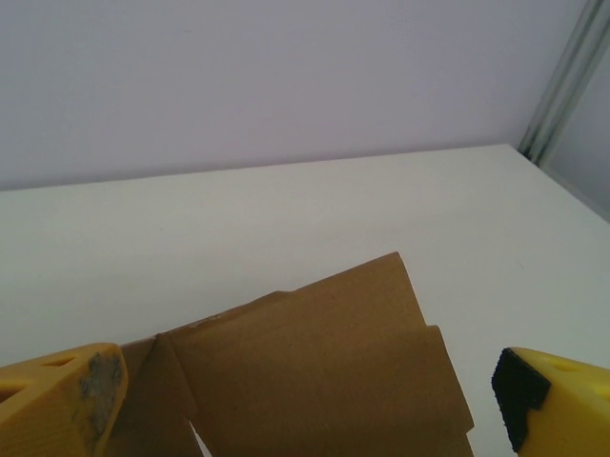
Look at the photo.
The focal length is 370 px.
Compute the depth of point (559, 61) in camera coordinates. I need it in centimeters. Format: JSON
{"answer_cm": 52.7}
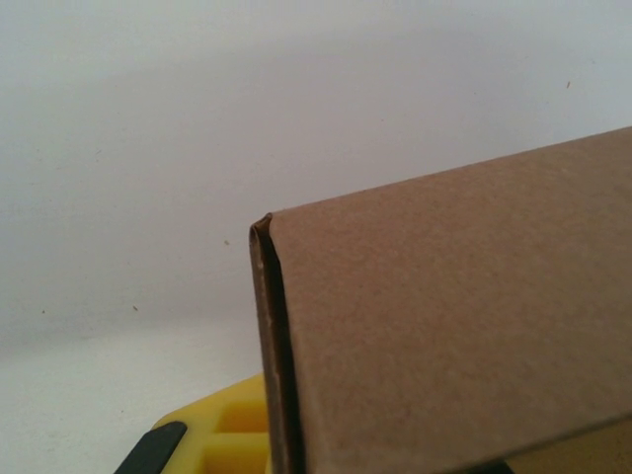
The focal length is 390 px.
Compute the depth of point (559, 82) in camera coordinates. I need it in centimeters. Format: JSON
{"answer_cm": 26.5}
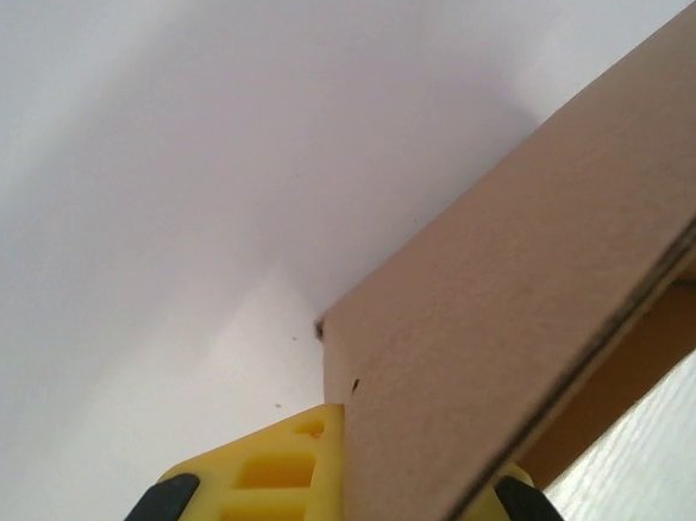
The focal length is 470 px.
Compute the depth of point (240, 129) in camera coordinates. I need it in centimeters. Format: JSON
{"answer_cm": 23.5}
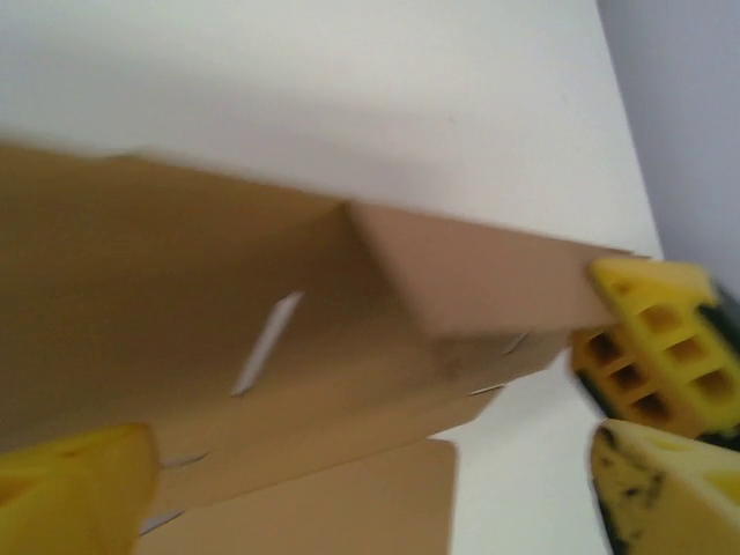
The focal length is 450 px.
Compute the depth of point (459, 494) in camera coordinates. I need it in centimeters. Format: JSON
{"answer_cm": 31.7}
